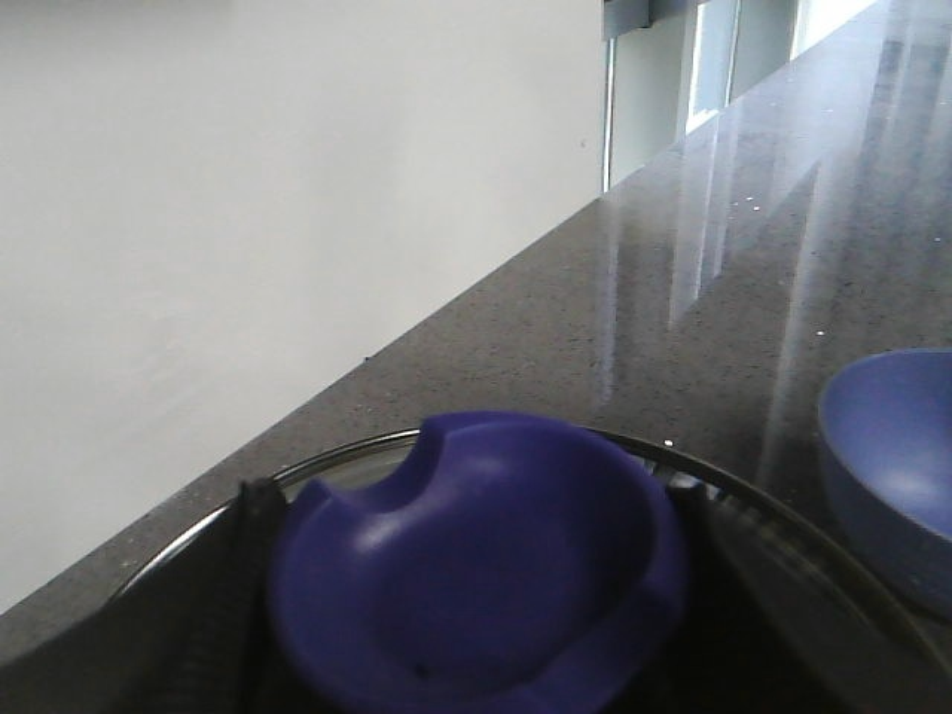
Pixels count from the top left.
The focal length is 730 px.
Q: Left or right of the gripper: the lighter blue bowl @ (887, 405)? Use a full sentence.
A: The lateral correction needed for the lighter blue bowl @ (887, 405) is to the right.
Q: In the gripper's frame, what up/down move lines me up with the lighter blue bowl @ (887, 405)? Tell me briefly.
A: Go 92 mm down.
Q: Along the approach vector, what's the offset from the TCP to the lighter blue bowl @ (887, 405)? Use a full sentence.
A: Along the tool axis, the lighter blue bowl @ (887, 405) sits beyond the tool tip by 228 mm.
